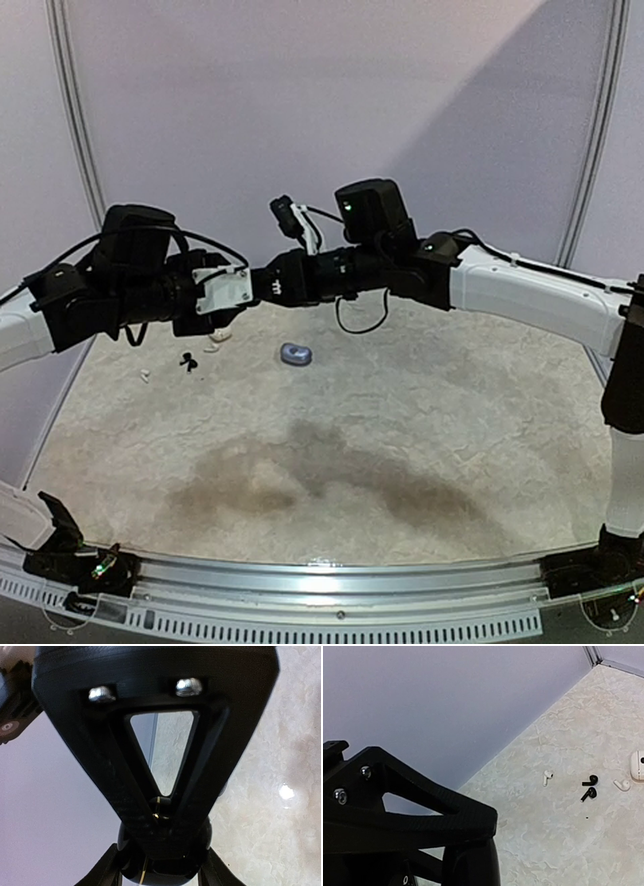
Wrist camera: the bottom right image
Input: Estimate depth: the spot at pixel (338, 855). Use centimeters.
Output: 10.0 centimeters
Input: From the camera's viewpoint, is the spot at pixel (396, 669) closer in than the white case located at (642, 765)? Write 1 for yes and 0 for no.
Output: 0
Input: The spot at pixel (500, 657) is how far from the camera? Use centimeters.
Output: 54.2 centimeters
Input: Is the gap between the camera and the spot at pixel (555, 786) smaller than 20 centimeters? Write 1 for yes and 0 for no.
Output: 0
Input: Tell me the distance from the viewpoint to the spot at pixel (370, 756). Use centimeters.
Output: 11.2 centimeters
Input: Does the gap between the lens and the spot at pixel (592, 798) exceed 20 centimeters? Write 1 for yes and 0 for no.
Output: 1
